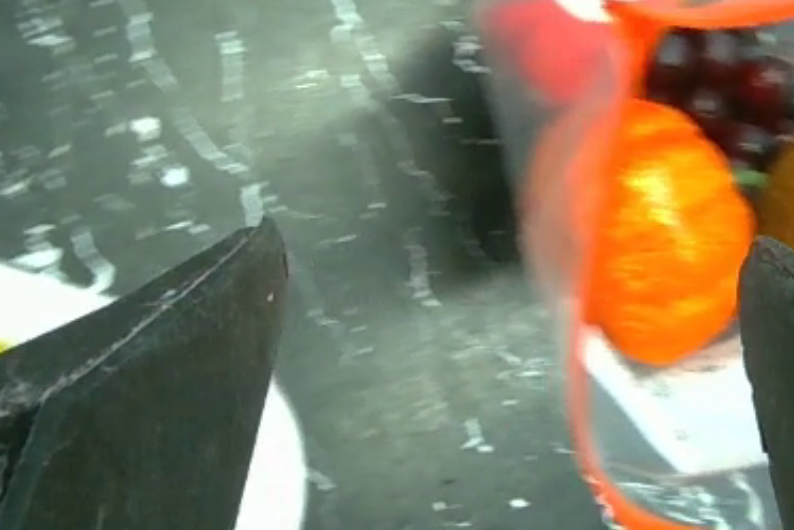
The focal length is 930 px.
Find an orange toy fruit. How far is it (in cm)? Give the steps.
Pixel: (677, 223)
Opposite edges: (652, 364), (691, 122)
Apparent size = √((691 - 652)² + (364 - 122)²) = 245 px
Real size ≈ 7.1 cm
Depth = focal length × real size / apparent size = 930 × 7.1 / 245 = 27.0 cm
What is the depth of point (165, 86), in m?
0.360
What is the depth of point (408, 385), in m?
0.380
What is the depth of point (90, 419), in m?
0.084
